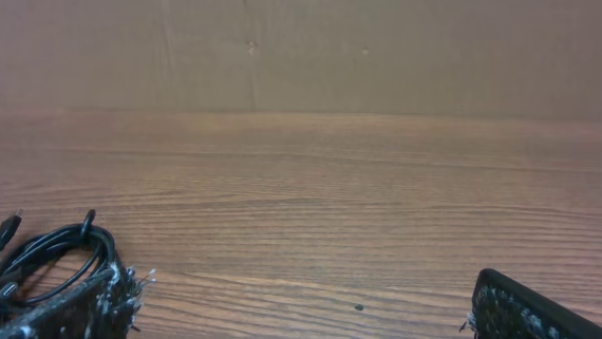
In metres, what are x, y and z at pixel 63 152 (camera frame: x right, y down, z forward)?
(-0.357, -0.026, 0.519)

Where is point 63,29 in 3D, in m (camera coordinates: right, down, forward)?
(-0.419, -0.248, 0.602)

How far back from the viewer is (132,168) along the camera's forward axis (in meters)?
0.474

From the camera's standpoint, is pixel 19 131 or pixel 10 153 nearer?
pixel 10 153

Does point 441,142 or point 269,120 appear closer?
point 441,142

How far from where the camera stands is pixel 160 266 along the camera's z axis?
1.056 ft

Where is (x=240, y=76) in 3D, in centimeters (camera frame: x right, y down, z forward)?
(-10.7, -16.5, 60.4)

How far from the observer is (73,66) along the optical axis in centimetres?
63.5

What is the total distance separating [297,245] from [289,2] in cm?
39.0

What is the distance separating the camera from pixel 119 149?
0.520 m

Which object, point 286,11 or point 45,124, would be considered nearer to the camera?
point 286,11

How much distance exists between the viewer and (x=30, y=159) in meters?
0.499

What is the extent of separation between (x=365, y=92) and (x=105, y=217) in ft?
1.416

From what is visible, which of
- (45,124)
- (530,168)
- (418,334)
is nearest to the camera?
(418,334)

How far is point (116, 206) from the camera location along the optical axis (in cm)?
40.1

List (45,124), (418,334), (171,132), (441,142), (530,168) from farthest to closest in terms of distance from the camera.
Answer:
(45,124)
(171,132)
(441,142)
(530,168)
(418,334)

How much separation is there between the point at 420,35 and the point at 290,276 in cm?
42.9

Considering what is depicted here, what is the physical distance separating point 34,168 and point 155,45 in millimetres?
270

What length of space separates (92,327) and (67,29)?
0.700m

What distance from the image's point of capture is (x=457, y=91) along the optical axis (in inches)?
22.38

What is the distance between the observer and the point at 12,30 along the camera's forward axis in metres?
0.616

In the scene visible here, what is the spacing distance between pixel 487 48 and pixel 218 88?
0.458 metres

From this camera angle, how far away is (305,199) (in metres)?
0.403
